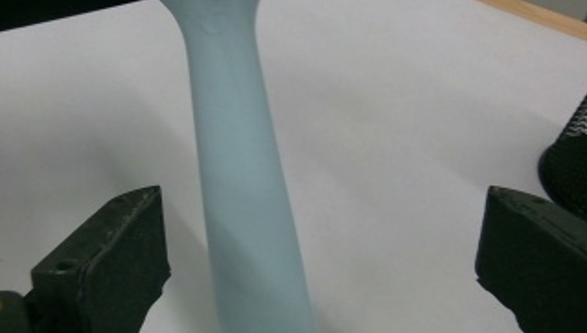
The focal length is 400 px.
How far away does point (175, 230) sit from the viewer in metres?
0.192

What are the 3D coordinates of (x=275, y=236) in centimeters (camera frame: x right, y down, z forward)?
(-0.5, 2.0, 11.2)

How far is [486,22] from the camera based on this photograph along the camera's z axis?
0.369 meters

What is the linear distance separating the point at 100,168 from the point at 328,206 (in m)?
0.128

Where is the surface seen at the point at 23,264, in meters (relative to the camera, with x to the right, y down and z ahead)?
(-0.122, 0.044, 0.175)

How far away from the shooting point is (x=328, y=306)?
166mm

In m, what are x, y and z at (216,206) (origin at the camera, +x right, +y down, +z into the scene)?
(-0.021, 0.011, 0.111)

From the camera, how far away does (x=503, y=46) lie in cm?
33.7

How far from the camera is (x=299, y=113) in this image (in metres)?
0.263

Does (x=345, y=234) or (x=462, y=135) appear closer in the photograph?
(x=345, y=234)

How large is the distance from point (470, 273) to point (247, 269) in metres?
0.118

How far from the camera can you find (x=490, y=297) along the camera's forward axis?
0.171 meters

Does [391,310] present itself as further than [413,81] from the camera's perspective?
No

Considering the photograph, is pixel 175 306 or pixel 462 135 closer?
pixel 175 306

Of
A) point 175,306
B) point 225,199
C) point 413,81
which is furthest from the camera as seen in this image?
point 413,81

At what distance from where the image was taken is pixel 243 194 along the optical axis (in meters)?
0.109

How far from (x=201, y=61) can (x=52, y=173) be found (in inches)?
6.17

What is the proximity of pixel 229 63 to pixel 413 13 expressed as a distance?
324 millimetres

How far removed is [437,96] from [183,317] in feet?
0.717

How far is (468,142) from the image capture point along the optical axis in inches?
9.69

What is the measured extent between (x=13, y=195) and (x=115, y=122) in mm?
72

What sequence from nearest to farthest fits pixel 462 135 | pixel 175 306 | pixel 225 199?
pixel 225 199
pixel 175 306
pixel 462 135

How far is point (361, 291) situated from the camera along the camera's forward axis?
0.172 m
